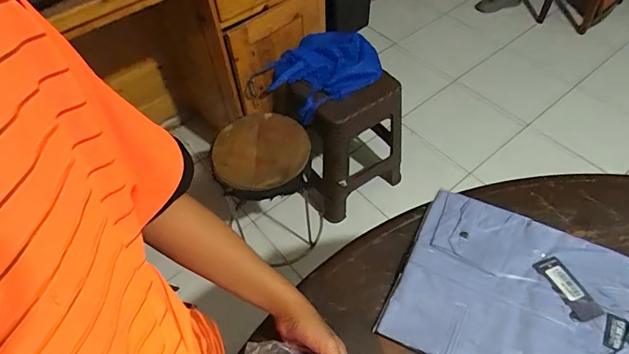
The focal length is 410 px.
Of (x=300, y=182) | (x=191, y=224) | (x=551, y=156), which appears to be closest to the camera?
(x=191, y=224)

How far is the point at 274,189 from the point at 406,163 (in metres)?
0.742

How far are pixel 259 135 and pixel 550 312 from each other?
0.880m

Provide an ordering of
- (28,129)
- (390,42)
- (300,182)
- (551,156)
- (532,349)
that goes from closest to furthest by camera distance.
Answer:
(28,129) < (532,349) < (300,182) < (551,156) < (390,42)

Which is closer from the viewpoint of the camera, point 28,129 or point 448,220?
point 28,129

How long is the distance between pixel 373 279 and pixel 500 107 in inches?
59.22

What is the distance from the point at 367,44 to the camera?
126.9cm

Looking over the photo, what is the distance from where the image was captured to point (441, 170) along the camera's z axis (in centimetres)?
164.7

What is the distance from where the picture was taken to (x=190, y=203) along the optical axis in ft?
1.622

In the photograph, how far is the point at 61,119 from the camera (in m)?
0.264

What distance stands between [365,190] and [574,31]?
54.92 inches

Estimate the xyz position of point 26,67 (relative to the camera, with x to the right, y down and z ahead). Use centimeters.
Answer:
(-17.3, -6.6, 24.4)

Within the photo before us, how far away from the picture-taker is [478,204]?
0.683 metres

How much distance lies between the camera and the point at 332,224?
151.0 centimetres

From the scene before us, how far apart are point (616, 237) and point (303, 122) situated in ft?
2.720

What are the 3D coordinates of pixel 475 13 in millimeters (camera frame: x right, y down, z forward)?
(868, -881, 2202)

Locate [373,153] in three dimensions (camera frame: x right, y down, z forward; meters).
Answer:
(0.252, -0.102, 1.745)

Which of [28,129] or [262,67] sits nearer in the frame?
[28,129]

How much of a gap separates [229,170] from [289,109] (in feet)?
0.875

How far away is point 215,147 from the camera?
1207 mm

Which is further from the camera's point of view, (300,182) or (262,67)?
(262,67)

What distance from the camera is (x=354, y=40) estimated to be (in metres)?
1.246

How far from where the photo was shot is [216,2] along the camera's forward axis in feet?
3.458
